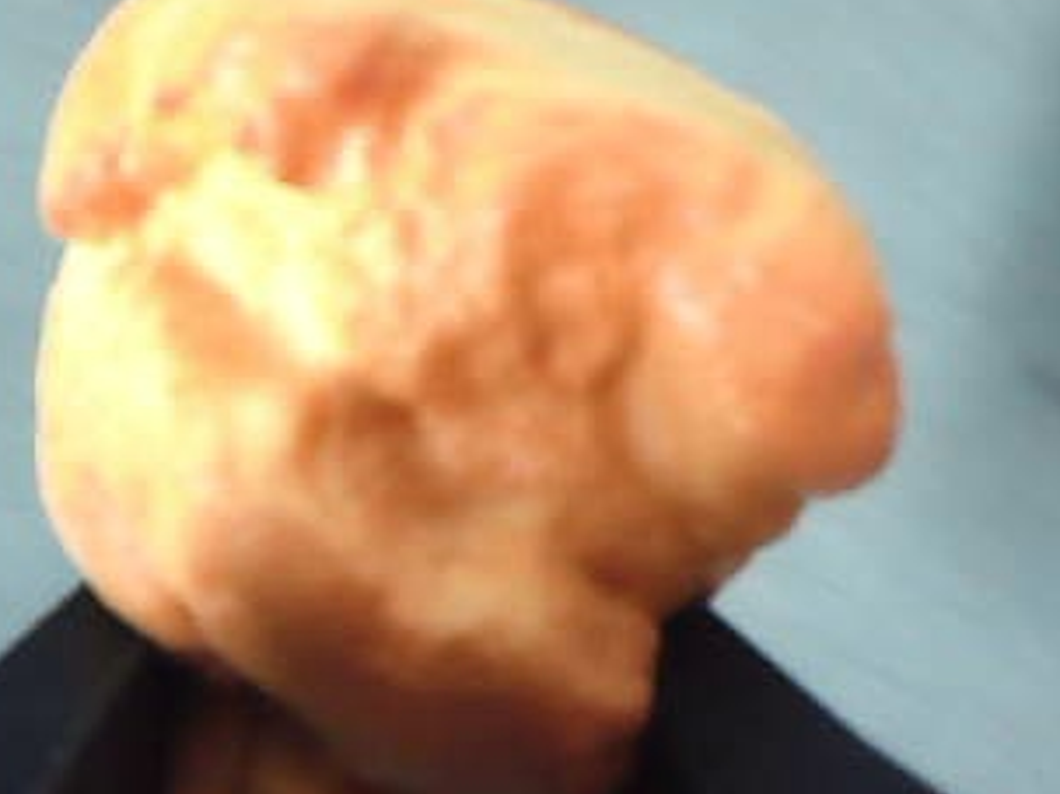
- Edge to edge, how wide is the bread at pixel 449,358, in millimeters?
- 46 millimeters
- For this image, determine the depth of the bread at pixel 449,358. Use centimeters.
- 8.0 centimeters
